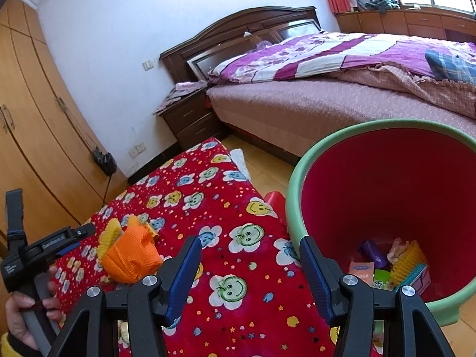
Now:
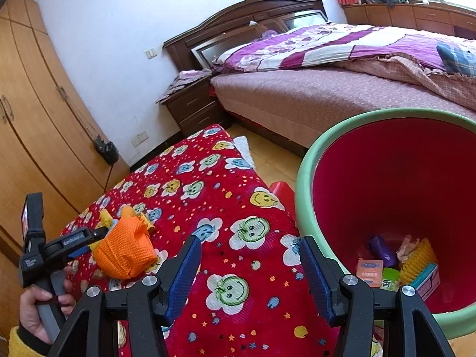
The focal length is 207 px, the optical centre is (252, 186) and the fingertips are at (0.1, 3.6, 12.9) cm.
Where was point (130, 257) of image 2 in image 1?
[138, 262]
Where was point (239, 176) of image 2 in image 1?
[236, 187]
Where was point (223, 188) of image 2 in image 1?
[222, 199]
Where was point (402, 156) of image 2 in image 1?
[387, 164]
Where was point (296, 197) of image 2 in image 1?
[286, 206]
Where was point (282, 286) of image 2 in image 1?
[276, 283]
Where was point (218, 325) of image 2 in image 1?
[221, 319]
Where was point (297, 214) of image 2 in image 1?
[288, 221]
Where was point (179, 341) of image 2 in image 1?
[186, 335]
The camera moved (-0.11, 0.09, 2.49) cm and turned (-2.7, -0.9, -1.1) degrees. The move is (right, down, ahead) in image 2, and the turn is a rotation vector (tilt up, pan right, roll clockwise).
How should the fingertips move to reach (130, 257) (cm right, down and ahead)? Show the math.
In image 1: (138, 262)
Lens distortion: too large to triangulate
Estimated depth ~ 18.4 cm
Right of the camera ~ -13.0 cm
Down from the camera ~ 7.5 cm
From the fingertips = (right, down, depth) - fingertips = (-13.0, 7.5, 18.4) - (0.1, 3.6, 12.9) = (-13.1, 3.9, 5.5) cm
Would closing now pinch that exact spot? no
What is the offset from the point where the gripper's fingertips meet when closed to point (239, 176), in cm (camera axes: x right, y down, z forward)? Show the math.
In image 1: (236, 187)
Lens distortion: small
Without the rotation = (236, 187) rotated by (2.7, 0.9, 1.1) degrees = (239, 177)
Parallax in y = 177 - 176 = 1 px, too small to triangulate
Estimated depth ~ 24.8 cm
Right of the camera = (x - centre x) * depth / focal length = (239 - 252) * 24.8 / 207 = -1.6 cm
Down from the camera = (y - centre y) * depth / focal length = (176 - 186) * 24.8 / 207 = -1.2 cm
From the fingertips = (right, down, depth) - fingertips = (-1.6, -1.2, 24.8) - (0.1, 3.6, 12.9) = (-1.7, -4.8, 11.9) cm
Would closing now pinch that exact spot? no
